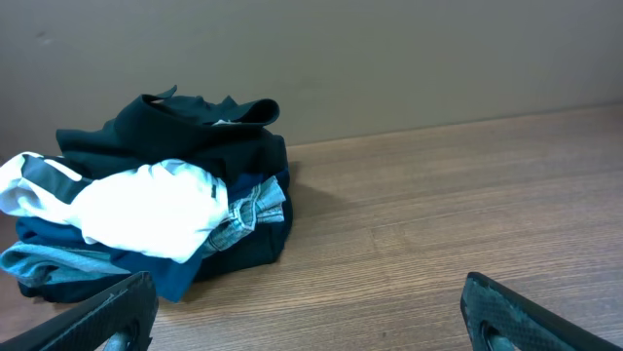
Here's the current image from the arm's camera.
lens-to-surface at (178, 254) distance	11.3 inches.
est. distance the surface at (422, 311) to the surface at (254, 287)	6.5 inches.
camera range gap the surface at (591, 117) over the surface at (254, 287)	10.5 inches.
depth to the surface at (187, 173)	11.9 inches.
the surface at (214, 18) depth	19.6 inches.
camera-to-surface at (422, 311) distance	11.0 inches.
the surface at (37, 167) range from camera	11.5 inches.
